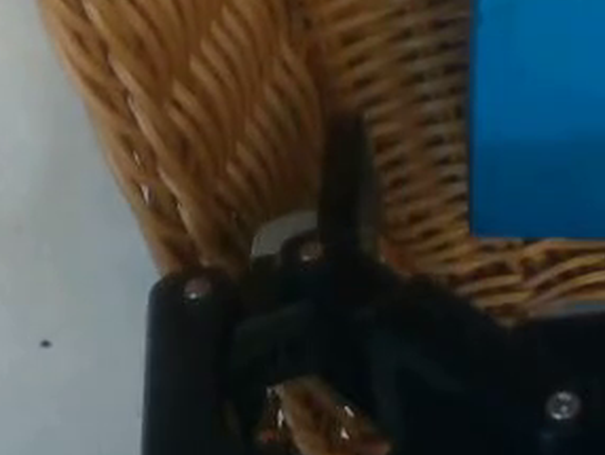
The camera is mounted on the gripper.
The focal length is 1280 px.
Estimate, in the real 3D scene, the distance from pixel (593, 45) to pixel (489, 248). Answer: 94 mm
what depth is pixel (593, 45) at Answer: 223 mm
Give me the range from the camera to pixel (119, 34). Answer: 234 mm
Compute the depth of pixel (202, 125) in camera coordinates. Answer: 256 mm
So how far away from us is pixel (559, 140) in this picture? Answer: 234 mm
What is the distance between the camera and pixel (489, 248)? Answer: 310 mm
